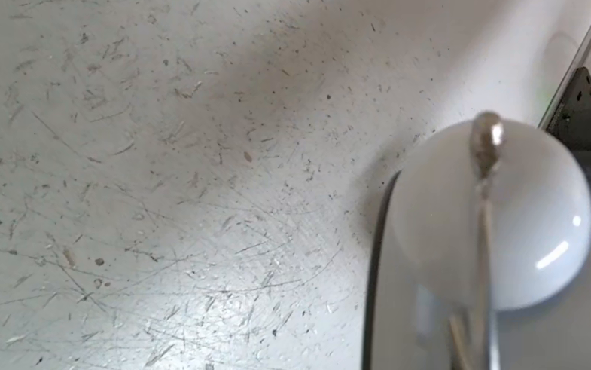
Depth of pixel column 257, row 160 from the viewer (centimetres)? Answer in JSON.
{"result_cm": 31.4}
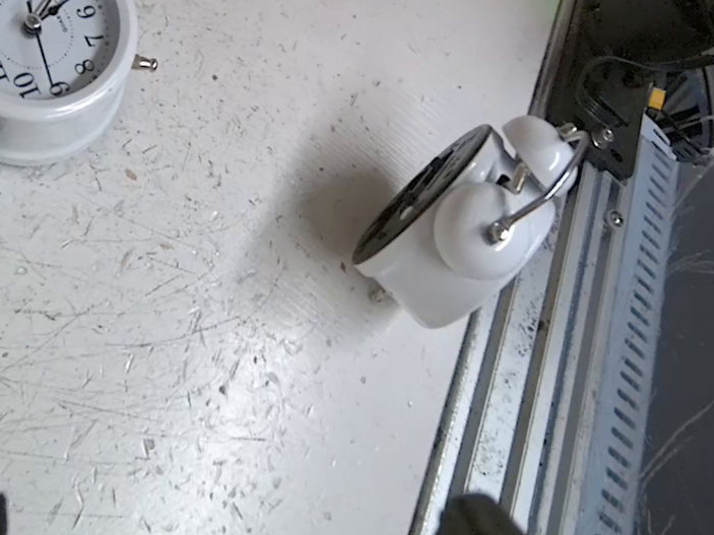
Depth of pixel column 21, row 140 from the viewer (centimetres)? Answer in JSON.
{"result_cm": 23.2}
